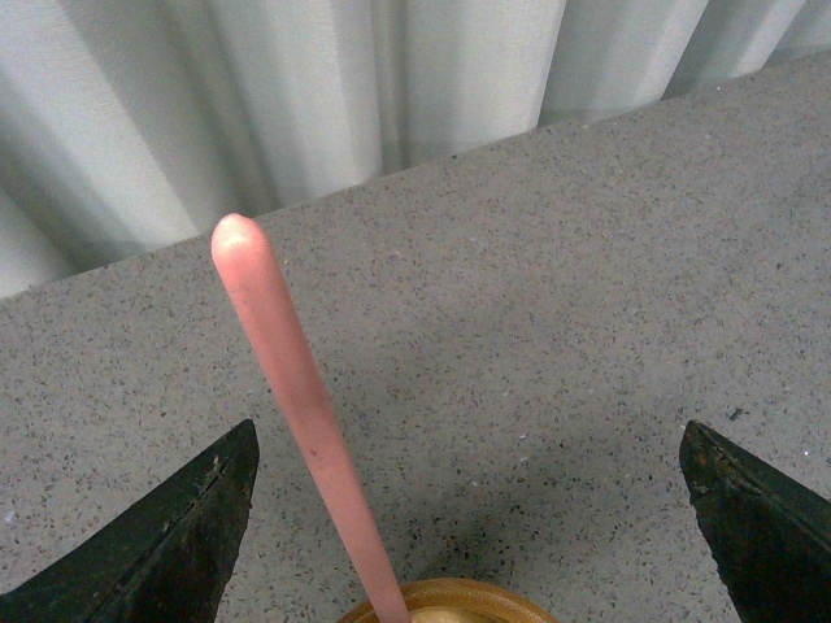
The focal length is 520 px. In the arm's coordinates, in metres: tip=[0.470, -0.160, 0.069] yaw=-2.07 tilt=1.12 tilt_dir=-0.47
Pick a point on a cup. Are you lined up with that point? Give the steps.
Cup: at (446, 600)
Going straight down, the gripper lands at: (447, 565)
Offset right in the picture ≈ -0.002 m
Offset up in the picture ≈ -0.025 m
Picture right, in the arm's axes = (cos(yaw), sin(yaw)) = (cos(-2.07), sin(-2.07)) = (-0.479, -0.878)
Picture up, in the arm's axes = (-sin(yaw), cos(yaw)) = (0.878, -0.479)
Move = offset right * picture right + offset up * picture up = -0.002 * (-0.479, -0.878) + (-0.025) * (0.878, -0.479) = (-0.021, 0.014) m
Target = tip + move = (0.470, -0.160) + (-0.021, 0.014) = (0.449, -0.146) m
Distance to move = sqrt((-0.021)^2 + 0.014^2) = 0.025 m
Lined up (within 0.02 m)? 0.025 >= 0.02, so no
